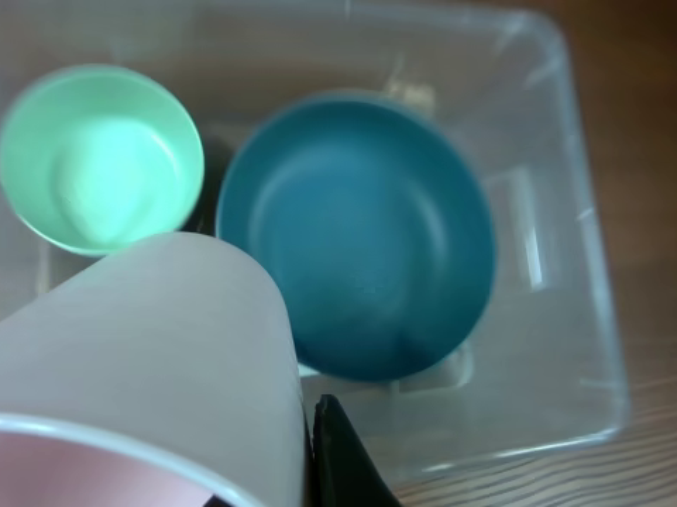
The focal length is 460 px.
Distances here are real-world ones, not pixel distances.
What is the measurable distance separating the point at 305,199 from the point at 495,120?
15.6cm

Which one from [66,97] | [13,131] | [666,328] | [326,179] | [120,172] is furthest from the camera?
[666,328]

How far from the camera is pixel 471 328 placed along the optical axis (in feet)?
1.06

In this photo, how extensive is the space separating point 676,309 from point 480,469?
0.28m

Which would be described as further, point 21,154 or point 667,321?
point 667,321

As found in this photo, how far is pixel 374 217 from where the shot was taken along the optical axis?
1.216 feet

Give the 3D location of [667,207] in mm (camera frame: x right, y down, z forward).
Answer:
(350, -49, 506)

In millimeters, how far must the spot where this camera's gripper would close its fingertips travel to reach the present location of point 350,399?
284

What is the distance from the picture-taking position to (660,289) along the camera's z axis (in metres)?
0.48

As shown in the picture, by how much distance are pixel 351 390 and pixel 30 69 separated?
31.8cm

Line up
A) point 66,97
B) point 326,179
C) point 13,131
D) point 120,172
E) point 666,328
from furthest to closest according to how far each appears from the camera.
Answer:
point 666,328, point 326,179, point 120,172, point 66,97, point 13,131

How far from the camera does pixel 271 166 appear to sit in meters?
0.33

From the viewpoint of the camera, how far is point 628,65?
525 millimetres

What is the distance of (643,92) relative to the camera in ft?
1.72

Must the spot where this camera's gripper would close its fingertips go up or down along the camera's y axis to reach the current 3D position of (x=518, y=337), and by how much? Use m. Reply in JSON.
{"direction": "down", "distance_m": 0.030}

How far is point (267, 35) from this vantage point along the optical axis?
0.28 m

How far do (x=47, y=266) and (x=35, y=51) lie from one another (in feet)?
0.47

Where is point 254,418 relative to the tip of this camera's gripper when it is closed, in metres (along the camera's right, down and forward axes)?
(-0.005, -0.010, -0.029)

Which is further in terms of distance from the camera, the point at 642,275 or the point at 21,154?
the point at 642,275

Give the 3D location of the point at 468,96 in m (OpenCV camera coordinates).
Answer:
(0.102, -0.124, 0.366)

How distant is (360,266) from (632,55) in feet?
1.39

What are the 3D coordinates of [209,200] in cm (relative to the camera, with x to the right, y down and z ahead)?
(-10.2, -4.1, 35.4)

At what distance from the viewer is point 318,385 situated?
0.36 meters

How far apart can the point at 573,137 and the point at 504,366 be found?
205mm

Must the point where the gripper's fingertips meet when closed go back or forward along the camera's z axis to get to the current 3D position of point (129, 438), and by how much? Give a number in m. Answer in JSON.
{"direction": "back", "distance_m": 0.047}

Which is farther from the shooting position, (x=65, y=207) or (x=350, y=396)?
(x=350, y=396)

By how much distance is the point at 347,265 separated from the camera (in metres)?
0.36
